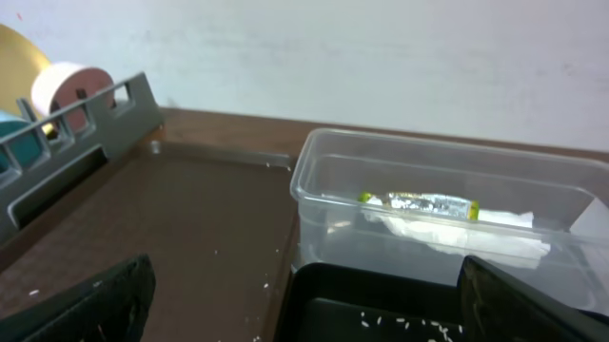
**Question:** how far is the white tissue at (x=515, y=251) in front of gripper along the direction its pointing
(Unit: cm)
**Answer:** Approximately 13.3 centimeters.

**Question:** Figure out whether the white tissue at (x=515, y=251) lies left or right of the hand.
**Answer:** Right.

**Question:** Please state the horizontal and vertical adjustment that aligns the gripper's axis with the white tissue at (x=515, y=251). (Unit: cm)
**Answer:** Right 17.7 centimeters, down 9.6 centimeters.

